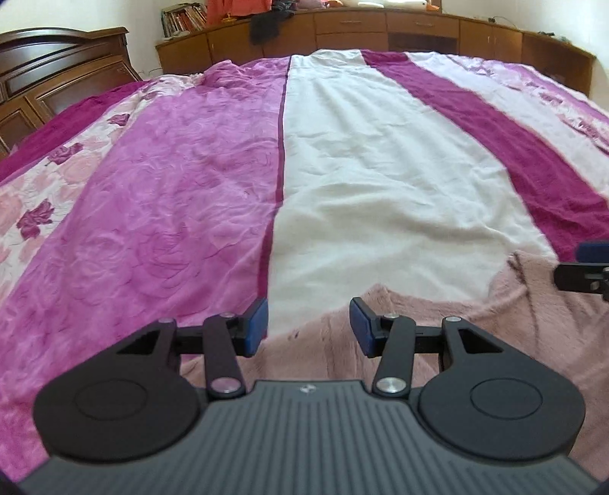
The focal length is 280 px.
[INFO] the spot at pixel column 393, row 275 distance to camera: 21.4 centimetres
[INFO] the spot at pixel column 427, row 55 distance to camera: 89.8 centimetres
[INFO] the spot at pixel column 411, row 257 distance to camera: 22.4 centimetres
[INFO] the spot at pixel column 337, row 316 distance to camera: 18.9 centimetres
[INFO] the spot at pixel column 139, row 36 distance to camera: 132.8 centimetres
